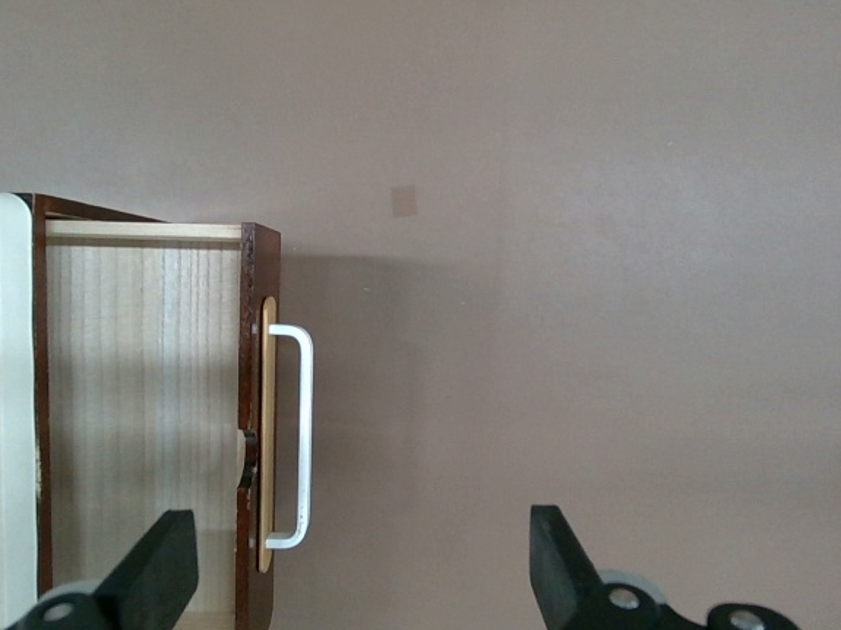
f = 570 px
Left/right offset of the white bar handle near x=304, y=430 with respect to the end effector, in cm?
left 5.7 cm
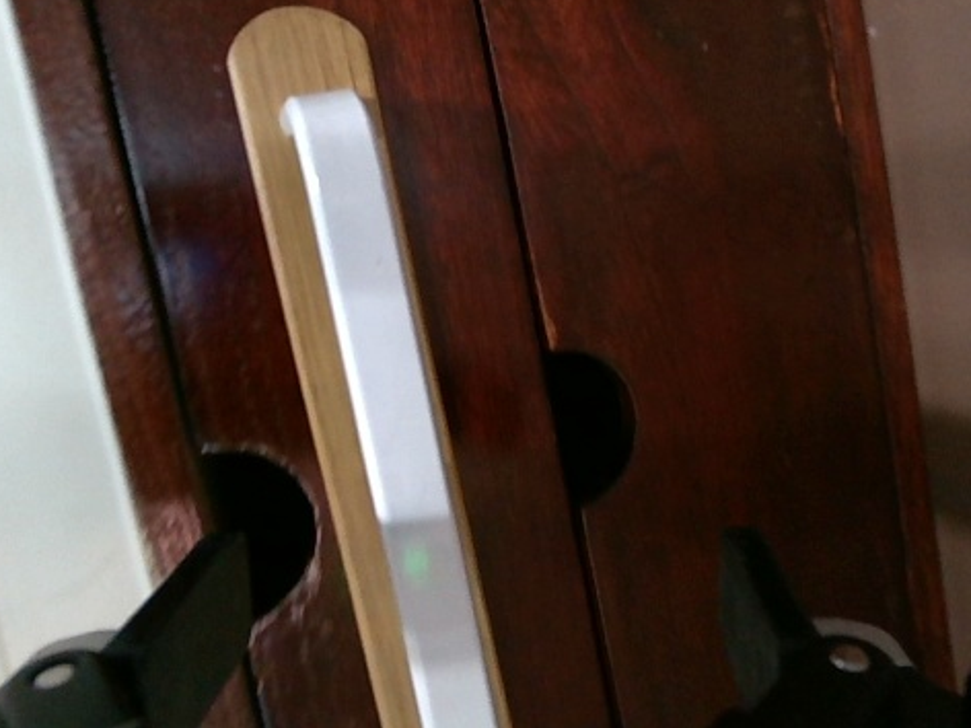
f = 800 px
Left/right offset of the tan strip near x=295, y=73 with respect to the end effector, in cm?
left 3.8 cm
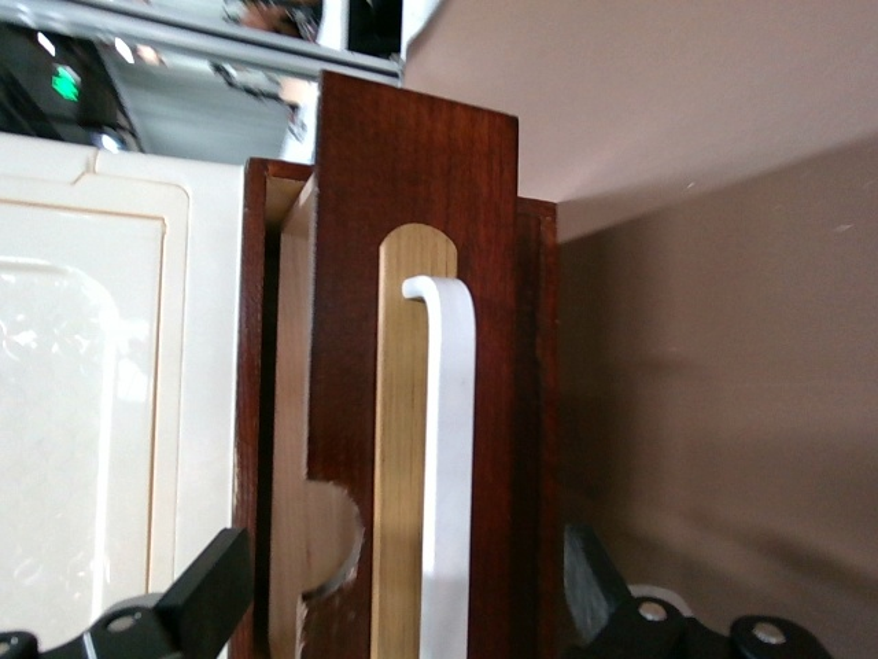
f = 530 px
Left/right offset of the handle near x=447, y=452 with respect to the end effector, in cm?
right 1.4 cm
